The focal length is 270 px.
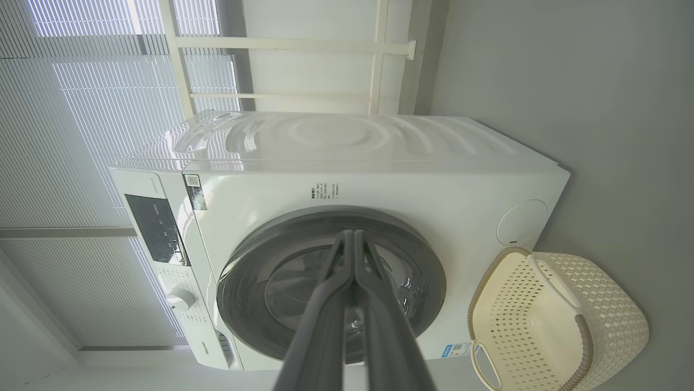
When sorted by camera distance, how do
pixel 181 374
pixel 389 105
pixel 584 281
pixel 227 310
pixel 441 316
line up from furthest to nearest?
pixel 181 374
pixel 389 105
pixel 441 316
pixel 227 310
pixel 584 281

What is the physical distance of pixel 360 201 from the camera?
1.565 feet

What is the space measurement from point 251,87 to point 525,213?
1277 mm

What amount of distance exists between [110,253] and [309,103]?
67.09 inches

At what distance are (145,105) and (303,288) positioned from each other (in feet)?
4.640

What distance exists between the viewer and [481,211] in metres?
0.509

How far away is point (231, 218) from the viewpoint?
1.554 ft

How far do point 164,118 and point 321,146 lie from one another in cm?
128.8

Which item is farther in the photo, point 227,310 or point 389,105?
point 389,105

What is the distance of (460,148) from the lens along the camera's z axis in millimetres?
586

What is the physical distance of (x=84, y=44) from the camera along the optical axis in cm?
119.5

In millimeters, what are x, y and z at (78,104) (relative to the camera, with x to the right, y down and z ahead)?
(-1391, -584, 1321)

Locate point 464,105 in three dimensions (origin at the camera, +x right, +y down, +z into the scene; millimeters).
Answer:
(403, -380, 901)

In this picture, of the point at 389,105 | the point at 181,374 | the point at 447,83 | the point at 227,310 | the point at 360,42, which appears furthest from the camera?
the point at 181,374

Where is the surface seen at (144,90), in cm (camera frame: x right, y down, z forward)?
(-102.2, -63.8, 131.8)

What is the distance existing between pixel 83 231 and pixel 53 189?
0.992 ft

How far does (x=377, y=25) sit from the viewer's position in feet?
3.701

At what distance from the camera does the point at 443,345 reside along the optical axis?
734 mm

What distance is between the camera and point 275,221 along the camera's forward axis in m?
0.469

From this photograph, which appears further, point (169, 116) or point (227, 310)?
point (169, 116)

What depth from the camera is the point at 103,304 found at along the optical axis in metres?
2.018

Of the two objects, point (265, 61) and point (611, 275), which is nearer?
point (611, 275)

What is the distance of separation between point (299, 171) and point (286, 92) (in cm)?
103.9
